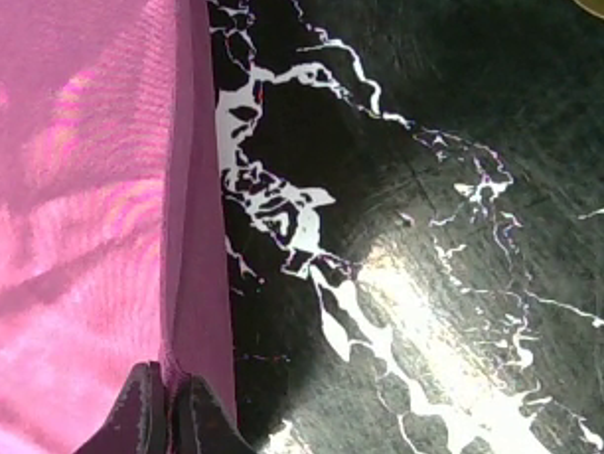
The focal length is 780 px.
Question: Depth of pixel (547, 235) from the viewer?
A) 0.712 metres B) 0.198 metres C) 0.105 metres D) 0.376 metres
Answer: B

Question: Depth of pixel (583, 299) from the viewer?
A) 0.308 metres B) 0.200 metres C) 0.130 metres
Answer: B

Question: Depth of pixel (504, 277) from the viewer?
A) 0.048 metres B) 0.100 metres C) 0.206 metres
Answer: C

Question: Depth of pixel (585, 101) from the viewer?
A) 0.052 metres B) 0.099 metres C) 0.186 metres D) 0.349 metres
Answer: C

